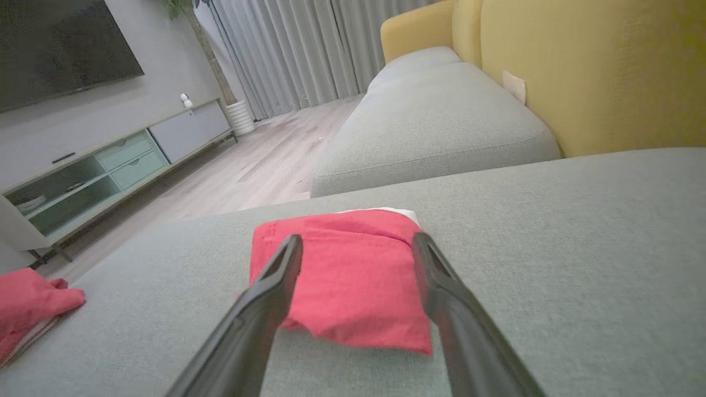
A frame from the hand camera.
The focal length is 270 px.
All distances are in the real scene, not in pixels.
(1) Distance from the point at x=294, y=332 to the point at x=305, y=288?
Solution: 5.1 cm.
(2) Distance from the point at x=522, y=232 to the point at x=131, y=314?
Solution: 45.2 cm.
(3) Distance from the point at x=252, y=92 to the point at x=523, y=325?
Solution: 440.8 cm.
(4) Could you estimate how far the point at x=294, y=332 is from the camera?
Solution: 23.3 cm.
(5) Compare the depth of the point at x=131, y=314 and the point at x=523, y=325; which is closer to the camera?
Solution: The point at x=523, y=325.
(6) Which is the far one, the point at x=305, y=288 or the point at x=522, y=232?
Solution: The point at x=522, y=232.
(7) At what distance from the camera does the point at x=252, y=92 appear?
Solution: 384.7 cm.
